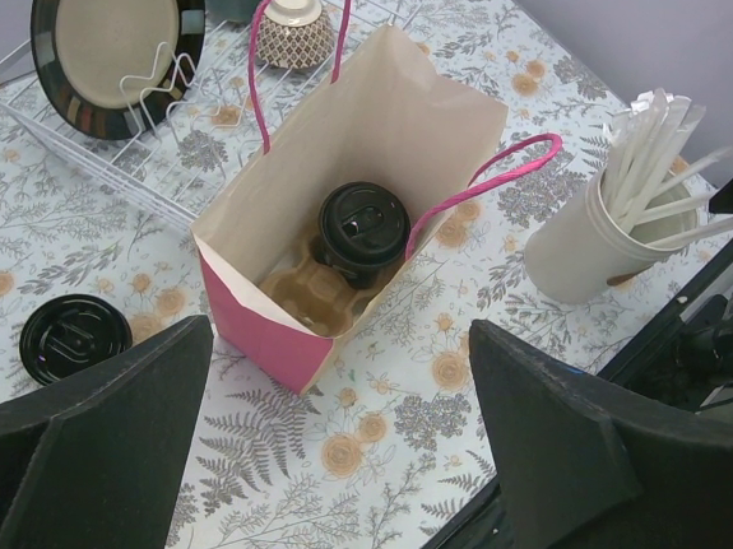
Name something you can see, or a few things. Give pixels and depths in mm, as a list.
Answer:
- round black lid [69,336]: 456 mm

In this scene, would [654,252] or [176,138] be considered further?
[176,138]

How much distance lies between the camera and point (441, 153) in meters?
0.409

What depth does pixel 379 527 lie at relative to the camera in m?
0.480

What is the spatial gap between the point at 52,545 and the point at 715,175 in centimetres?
89.3

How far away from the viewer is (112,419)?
87 mm

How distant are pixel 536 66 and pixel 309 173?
0.504 meters

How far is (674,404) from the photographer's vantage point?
58.2 cm

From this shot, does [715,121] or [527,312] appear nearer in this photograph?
[527,312]

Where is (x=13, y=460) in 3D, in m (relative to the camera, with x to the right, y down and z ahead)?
(-0.044, 0.023, 0.060)

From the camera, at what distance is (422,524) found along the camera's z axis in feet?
1.602

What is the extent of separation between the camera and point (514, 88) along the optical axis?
2.379ft

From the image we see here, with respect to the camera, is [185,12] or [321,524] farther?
[185,12]

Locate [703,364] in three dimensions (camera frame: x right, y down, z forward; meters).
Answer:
(0.373, 0.100, 0.567)

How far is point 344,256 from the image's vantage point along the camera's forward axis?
0.462 meters

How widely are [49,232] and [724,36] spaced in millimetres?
854

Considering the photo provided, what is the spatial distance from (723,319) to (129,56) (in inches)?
26.80

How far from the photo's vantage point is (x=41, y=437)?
6.6cm
